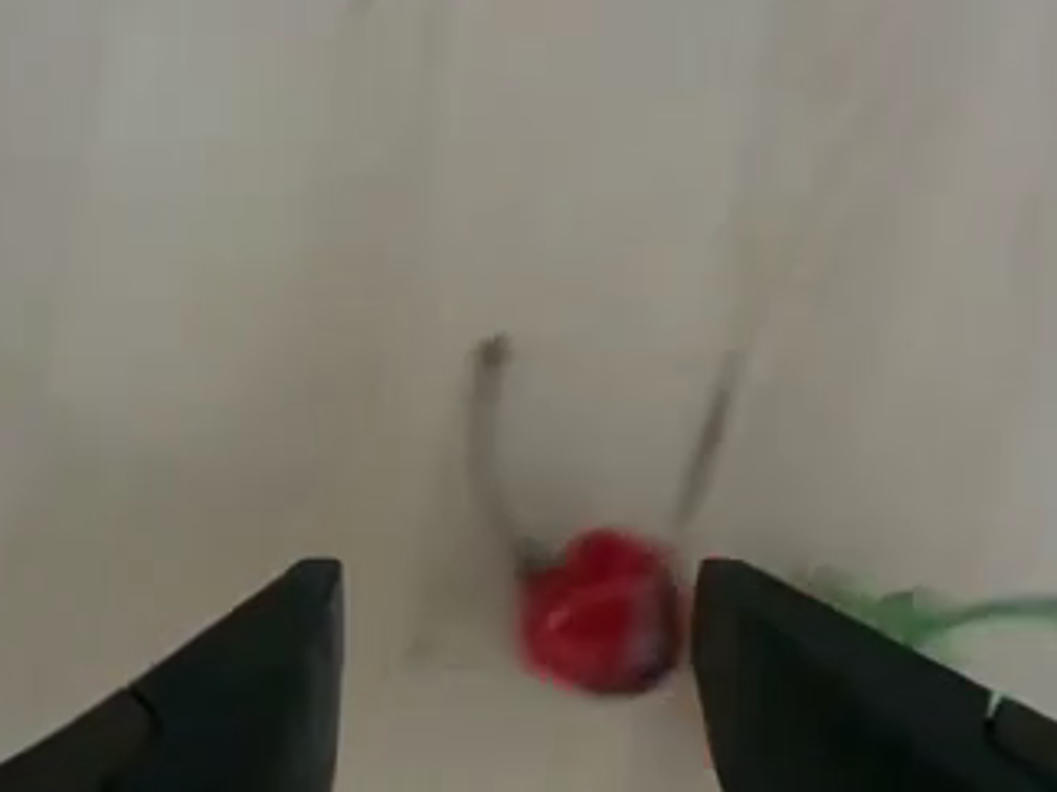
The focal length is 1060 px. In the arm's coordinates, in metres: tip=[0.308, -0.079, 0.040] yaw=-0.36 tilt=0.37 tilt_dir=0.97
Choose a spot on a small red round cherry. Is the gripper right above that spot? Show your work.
Small red round cherry: pixel (603, 613)
Where the gripper would land: (434, 554)
Gap right in the image ≈ 0.022 m
Gap up in the image ≈ -0.008 m
Image right, in the arm's axes = (cos(yaw), sin(yaw)) = (cos(-0.36), sin(-0.36)) = (0.936, -0.352)
Image up, in the arm's axes = (-sin(yaw), cos(yaw)) = (0.352, 0.936)
Move = gap right * image right + gap up * image up = 0.022 * (0.936, -0.352) + (-0.008) * (0.352, 0.936) = (0.018, -0.015) m
Goal = tip + move = (0.308, -0.079) + (0.018, -0.015) = (0.326, -0.094) m
Length of the move = sqrt(0.018^2 + (-0.015)^2) = 0.023 m
Lined up (within 0.02 m)? 0.023 >= 0.02, so no
